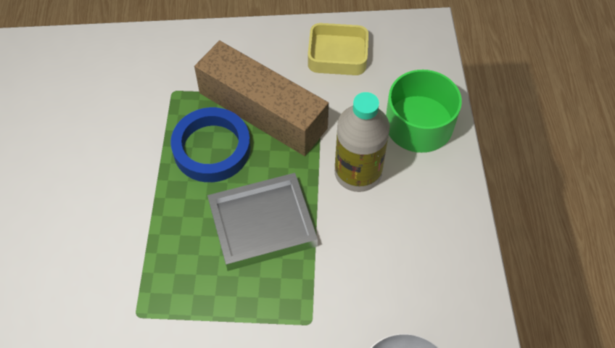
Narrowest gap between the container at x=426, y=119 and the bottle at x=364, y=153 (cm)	4
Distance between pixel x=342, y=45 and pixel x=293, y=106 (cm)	18
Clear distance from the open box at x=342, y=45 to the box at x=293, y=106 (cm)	7
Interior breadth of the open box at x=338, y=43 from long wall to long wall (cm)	6
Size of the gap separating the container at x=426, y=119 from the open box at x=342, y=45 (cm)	7
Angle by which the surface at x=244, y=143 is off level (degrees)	1
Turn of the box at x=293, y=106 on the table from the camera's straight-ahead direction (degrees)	55
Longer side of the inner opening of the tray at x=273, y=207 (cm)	10
